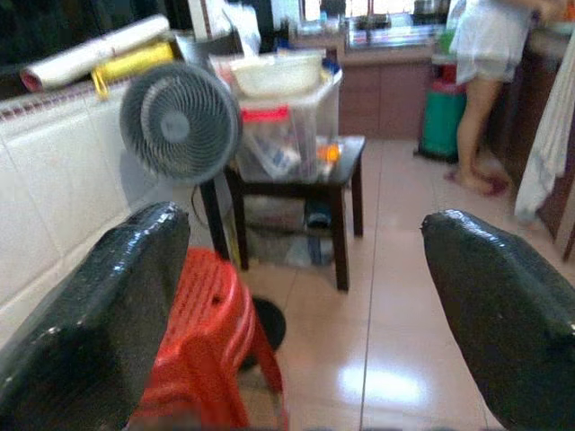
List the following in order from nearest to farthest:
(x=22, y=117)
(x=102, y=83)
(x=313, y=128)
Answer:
(x=22, y=117) → (x=102, y=83) → (x=313, y=128)

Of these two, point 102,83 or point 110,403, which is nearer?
point 110,403

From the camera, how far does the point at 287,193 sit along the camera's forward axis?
1.087m

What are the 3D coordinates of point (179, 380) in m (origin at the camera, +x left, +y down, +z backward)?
(0.159, 0.248, -0.534)

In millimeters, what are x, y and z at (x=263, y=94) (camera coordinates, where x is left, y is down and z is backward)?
(64, -305, -960)

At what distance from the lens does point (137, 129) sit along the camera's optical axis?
0.755 m

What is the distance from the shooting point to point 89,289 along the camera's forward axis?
0.198ft

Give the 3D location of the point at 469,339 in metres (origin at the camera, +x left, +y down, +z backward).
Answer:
(-0.040, 0.028, -0.081)

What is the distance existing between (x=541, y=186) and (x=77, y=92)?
1466mm

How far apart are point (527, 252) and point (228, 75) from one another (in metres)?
1.047

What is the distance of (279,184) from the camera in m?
1.079

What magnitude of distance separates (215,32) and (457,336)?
1321mm

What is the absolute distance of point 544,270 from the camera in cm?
6.7

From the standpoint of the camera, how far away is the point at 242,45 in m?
1.318

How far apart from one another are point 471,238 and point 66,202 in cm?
77.5

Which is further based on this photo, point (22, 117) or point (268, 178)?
point (268, 178)

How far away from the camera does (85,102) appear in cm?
73.9

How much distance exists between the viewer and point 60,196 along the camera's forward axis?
0.687 meters

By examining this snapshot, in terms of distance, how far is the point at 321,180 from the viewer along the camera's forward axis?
1043mm

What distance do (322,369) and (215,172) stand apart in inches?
23.97

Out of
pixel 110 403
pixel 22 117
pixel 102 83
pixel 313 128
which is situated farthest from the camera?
pixel 313 128

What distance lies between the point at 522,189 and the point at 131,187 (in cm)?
134.7

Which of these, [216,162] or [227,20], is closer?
[216,162]
